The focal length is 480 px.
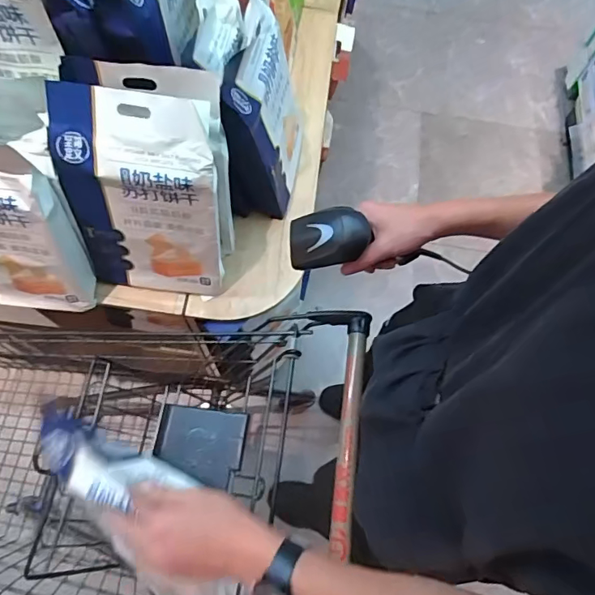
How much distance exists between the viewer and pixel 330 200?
1.70 metres

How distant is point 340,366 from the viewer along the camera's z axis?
4.886ft

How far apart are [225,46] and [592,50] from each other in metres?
1.90

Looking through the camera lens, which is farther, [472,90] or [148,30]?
[472,90]

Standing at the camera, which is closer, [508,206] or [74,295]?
[508,206]

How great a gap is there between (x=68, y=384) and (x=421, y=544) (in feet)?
2.74

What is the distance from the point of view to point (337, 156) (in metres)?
1.80

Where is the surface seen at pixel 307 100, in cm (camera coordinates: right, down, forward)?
(2.2, -42.1, 99.6)

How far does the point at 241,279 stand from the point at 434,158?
1273 millimetres

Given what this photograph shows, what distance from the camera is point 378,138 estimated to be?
184.1cm

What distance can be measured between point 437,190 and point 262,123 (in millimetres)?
1172

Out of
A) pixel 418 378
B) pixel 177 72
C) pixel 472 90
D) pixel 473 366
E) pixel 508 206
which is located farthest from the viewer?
pixel 472 90

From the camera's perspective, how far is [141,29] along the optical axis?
0.55m

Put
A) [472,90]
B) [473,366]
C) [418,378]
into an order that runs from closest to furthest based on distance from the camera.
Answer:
[473,366]
[418,378]
[472,90]

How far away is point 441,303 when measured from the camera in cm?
54.6

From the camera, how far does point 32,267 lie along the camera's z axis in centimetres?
72.2

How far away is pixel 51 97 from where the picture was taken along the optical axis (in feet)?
1.91

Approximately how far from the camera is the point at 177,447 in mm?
810

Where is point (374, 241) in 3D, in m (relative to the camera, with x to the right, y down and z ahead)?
(0.090, -0.066, 0.557)

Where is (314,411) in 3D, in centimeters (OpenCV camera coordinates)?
(5.3, 33.3, 143.7)

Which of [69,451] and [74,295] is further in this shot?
[74,295]

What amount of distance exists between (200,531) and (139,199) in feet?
1.41

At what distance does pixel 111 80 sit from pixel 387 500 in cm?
58.6
